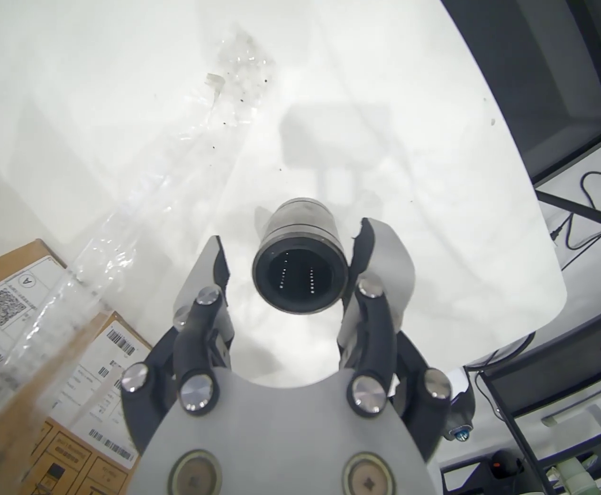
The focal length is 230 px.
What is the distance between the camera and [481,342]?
226 millimetres

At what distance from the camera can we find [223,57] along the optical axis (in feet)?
0.434

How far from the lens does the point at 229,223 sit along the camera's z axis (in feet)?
0.604

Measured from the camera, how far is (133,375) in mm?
67

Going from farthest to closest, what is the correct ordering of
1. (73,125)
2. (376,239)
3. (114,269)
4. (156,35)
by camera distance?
(114,269)
(73,125)
(156,35)
(376,239)

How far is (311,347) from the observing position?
23.9 cm

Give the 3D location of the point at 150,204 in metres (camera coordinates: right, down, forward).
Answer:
(-0.126, -0.036, 0.179)

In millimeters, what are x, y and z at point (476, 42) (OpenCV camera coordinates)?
(106, -122, 120)

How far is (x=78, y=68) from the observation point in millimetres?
134

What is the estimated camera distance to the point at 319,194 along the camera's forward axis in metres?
0.169

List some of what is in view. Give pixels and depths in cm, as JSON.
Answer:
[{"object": "grey metal cylinder", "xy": [300, 266], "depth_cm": 11.9}]

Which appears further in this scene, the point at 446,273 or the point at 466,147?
the point at 446,273

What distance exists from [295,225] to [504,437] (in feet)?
6.454

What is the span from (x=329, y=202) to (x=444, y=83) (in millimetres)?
105

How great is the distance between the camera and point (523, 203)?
0.531 feet

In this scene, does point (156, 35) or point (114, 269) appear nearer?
point (156, 35)

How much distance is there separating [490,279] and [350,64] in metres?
0.203

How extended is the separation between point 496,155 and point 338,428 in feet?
0.623
